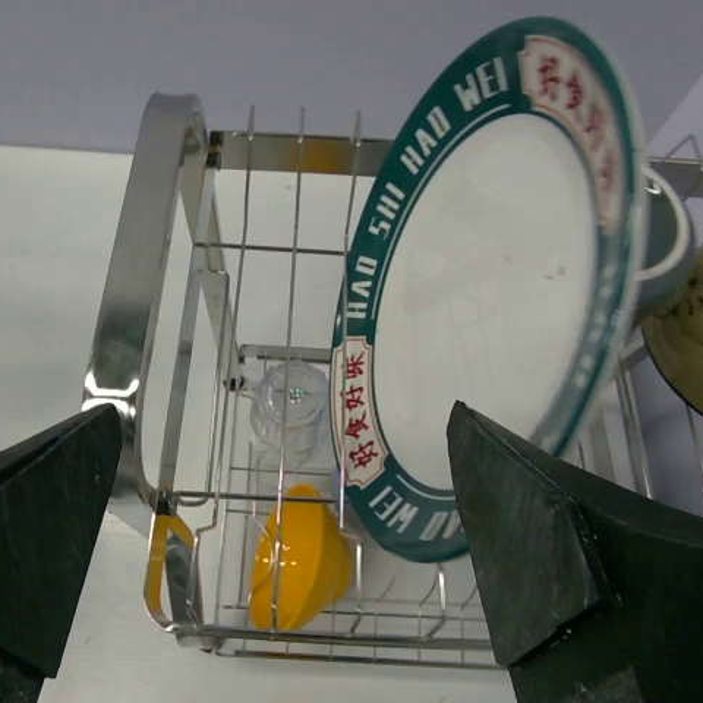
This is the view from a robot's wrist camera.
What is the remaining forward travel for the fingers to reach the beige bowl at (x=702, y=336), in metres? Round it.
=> The along-axis distance from the fingertips to the beige bowl at (x=702, y=336) works out to 0.10 m.
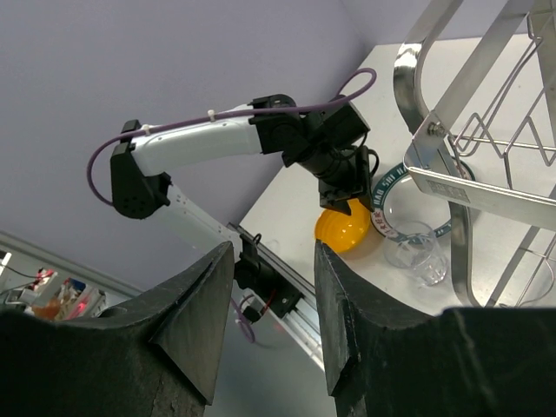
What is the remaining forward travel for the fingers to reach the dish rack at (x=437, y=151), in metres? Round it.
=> The along-axis distance from the fingertips to the dish rack at (x=437, y=151) works out to 0.13 m.
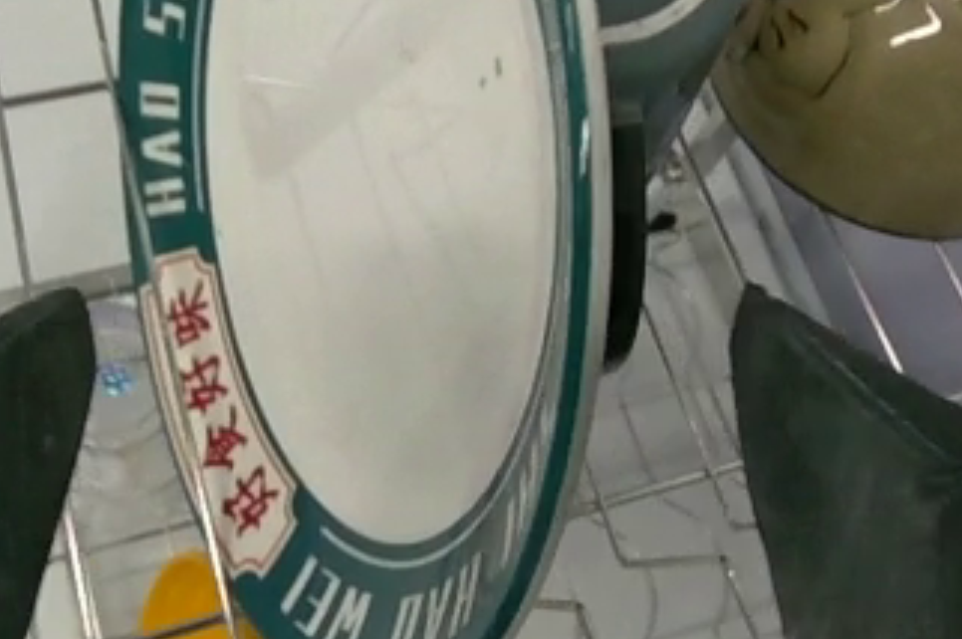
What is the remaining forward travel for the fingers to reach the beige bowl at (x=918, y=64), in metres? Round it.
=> The along-axis distance from the fingertips to the beige bowl at (x=918, y=64) works out to 0.12 m.
